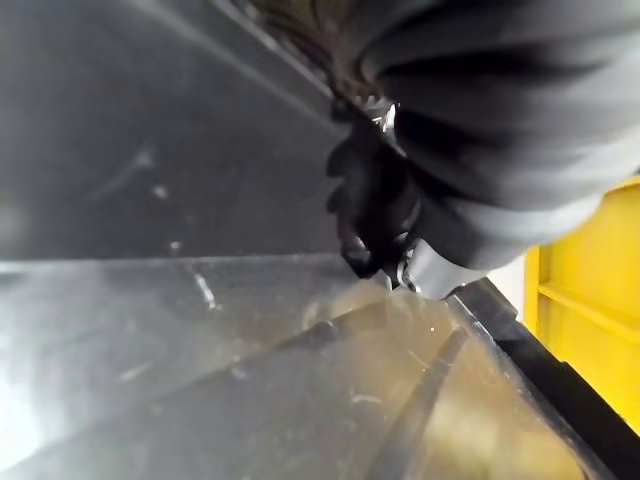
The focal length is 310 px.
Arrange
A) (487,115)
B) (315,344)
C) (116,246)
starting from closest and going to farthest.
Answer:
(487,115), (116,246), (315,344)

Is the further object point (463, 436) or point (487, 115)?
point (463, 436)

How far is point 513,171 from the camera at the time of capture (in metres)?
0.07

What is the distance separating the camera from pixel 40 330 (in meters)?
0.06

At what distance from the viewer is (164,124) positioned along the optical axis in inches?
3.07

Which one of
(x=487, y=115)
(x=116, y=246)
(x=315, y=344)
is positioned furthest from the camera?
(x=315, y=344)

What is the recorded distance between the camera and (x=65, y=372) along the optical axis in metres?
0.06

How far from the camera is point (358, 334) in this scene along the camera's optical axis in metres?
0.13

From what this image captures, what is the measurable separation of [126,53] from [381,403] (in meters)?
0.12

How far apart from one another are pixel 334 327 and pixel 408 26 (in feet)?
0.31

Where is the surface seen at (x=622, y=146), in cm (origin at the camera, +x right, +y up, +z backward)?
(6.0, 2.3, -6.4)

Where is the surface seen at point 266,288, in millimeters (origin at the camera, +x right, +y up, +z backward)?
(-22, -11, -112)

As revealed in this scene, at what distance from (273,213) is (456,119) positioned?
67mm

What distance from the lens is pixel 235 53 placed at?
0.260 ft

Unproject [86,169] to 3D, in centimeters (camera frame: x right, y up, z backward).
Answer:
(-5.5, 2.0, -7.2)

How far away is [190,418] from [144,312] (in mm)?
28

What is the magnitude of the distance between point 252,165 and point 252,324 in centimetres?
5.0

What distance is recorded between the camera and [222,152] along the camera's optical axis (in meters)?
0.09

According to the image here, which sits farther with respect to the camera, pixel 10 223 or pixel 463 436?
pixel 463 436

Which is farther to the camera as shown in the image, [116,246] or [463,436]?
[463,436]

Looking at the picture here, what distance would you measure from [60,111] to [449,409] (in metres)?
0.15

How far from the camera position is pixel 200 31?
0.07 meters

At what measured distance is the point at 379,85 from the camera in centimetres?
7.7
